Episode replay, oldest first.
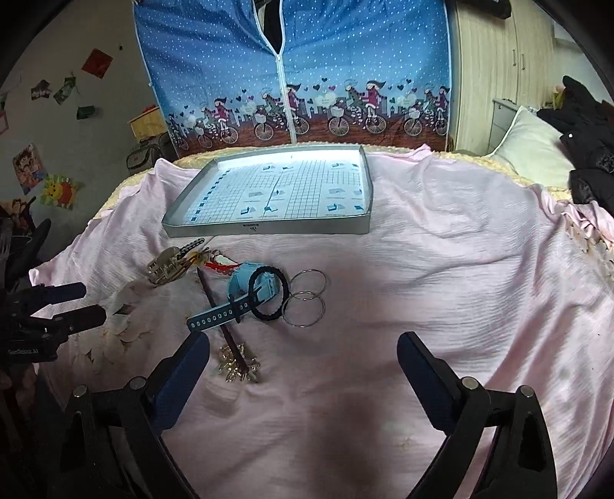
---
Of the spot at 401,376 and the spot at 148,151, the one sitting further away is the spot at 148,151.
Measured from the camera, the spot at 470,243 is 10 inches away.
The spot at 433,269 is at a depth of 10 inches.
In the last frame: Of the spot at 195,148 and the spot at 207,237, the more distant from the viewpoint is the spot at 195,148.
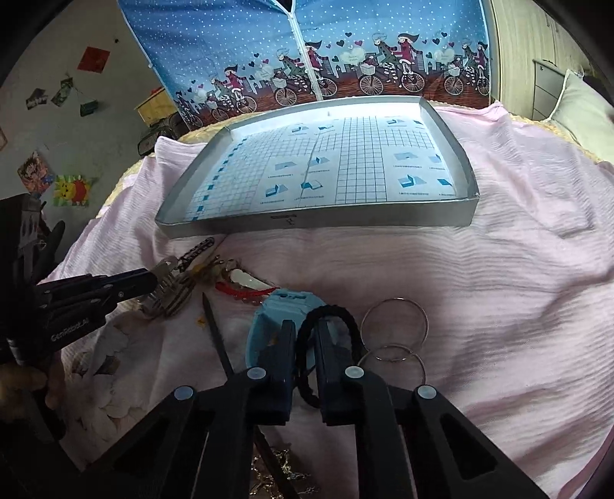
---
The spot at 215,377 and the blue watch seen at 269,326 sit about 2 inches from each other.
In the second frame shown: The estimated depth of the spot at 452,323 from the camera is 5 inches.
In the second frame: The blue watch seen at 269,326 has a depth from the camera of 6 inches.
